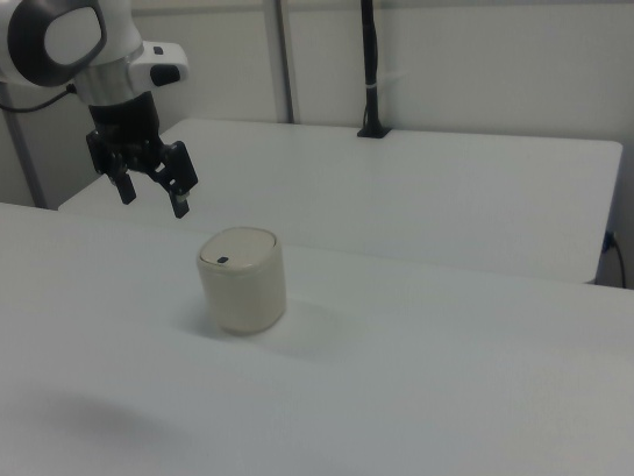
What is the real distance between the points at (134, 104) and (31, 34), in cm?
16.8
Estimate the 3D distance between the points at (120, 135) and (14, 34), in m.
0.188
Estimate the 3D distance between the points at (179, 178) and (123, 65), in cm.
14.6
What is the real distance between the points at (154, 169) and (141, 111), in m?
0.076
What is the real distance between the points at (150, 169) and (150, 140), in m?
0.037
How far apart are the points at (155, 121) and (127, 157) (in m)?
0.066
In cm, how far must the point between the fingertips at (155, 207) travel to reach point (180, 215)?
5.0
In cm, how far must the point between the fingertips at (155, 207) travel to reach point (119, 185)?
5.5
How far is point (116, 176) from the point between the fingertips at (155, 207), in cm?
6.3
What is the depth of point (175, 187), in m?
0.870
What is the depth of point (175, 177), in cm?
85.0
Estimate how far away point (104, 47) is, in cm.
74.7
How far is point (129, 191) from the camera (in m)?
0.946
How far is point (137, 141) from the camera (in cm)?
83.0
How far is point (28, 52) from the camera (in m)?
0.663
